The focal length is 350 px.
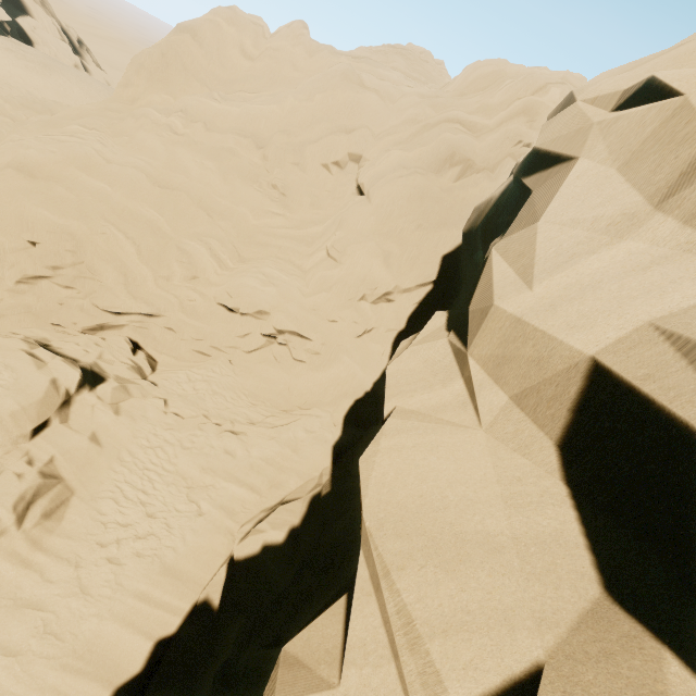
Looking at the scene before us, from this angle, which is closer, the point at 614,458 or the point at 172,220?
the point at 614,458

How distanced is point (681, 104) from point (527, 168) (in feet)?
7.01

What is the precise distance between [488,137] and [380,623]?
1577cm

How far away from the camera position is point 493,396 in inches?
133

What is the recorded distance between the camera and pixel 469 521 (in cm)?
248

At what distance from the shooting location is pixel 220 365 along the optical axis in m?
14.7

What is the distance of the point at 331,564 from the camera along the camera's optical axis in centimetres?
596

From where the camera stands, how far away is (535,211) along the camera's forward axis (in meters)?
4.05

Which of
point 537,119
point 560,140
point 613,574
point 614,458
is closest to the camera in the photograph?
point 613,574

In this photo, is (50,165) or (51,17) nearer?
(50,165)

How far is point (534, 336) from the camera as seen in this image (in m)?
2.98

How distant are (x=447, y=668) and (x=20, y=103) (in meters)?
35.1

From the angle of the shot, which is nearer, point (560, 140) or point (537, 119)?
point (560, 140)

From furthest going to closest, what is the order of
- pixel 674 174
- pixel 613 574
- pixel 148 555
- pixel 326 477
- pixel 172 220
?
pixel 172 220 → pixel 326 477 → pixel 148 555 → pixel 674 174 → pixel 613 574

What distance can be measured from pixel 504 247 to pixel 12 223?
17663 millimetres

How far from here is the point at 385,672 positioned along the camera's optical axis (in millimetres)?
2328

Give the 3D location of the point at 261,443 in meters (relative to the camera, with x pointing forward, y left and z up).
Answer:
(12.30, 3.06, -3.36)

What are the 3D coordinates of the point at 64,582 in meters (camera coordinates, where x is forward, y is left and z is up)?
(7.86, 6.40, -5.29)

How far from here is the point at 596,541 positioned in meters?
2.08

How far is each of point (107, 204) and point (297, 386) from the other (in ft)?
34.6

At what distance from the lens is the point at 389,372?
4.69 meters

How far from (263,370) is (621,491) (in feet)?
46.0

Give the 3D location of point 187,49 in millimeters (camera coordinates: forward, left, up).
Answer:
(17453, 8045, 14972)
